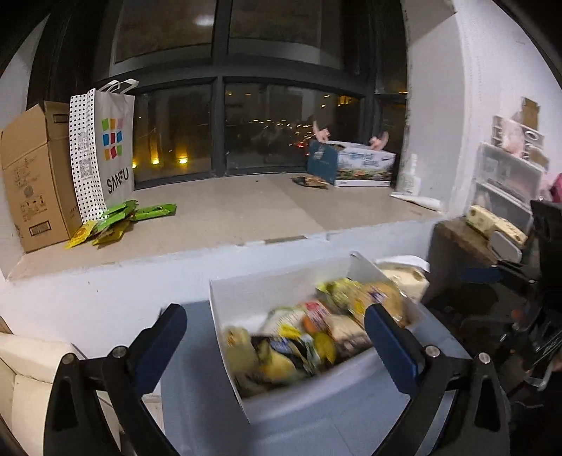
the white open box seen at (277, 291) depth (from camera) = 38.8 centimeters
pixel of the printed carton = (354, 165)
SANFU paper bag visible = YES
